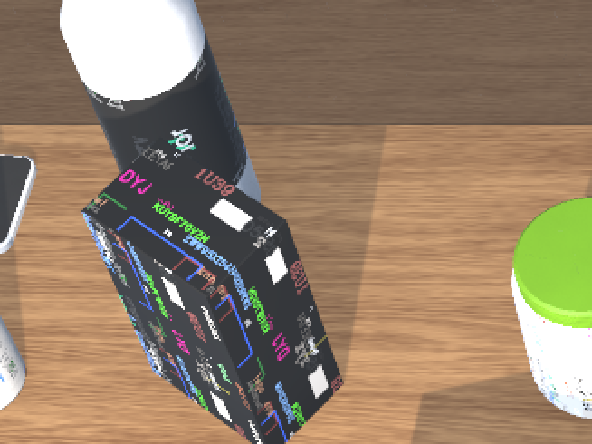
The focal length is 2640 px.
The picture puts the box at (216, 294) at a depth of 1.39 meters.
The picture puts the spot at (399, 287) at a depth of 1.56 meters.
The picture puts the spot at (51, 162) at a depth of 1.68 meters.
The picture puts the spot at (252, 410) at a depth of 1.47 meters.
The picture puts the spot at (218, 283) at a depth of 1.39 meters.
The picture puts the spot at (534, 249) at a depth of 1.43 meters.
